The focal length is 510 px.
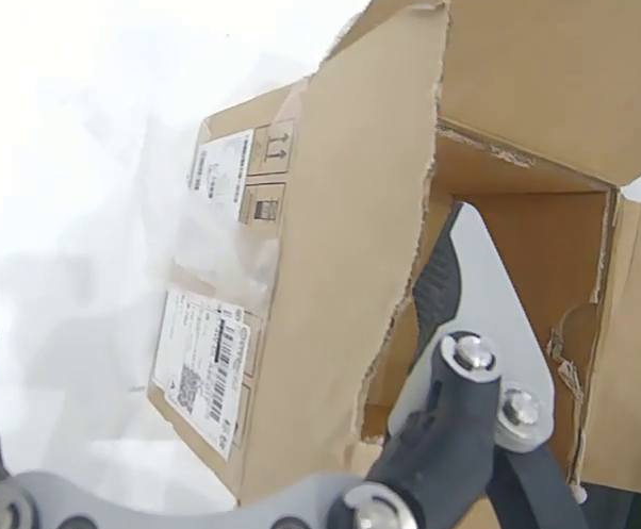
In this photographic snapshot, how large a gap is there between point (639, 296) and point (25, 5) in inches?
20.98

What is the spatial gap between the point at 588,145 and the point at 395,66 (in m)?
0.277

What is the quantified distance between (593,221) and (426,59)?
1.145ft

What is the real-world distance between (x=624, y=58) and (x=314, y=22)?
24.8 cm

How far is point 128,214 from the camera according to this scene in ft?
1.263

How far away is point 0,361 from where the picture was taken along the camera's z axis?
0.341 m

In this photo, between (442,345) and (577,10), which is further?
(577,10)

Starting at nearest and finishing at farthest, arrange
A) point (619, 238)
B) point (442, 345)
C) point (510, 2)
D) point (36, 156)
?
point (442, 345) < point (510, 2) < point (36, 156) < point (619, 238)

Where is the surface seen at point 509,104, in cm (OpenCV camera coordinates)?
(12.4, -10.6, 36.0)

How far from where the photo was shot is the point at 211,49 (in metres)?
0.409

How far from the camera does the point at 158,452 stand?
1.388ft

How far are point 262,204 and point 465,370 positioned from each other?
220 millimetres

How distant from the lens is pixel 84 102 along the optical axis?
1.157ft

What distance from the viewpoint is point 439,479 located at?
80 mm

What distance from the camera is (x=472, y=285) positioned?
0.110 m

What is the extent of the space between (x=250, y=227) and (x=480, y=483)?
239 mm

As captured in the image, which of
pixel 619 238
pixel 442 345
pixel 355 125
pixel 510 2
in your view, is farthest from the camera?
pixel 619 238

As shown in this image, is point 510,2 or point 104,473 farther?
point 104,473

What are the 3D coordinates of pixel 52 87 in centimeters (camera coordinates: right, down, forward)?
(-19.7, -13.0, 33.7)

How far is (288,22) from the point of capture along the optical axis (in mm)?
451

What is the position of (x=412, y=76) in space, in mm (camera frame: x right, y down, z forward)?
(34, -67, 188)

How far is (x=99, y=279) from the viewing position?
37.8 centimetres

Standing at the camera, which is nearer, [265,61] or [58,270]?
[58,270]
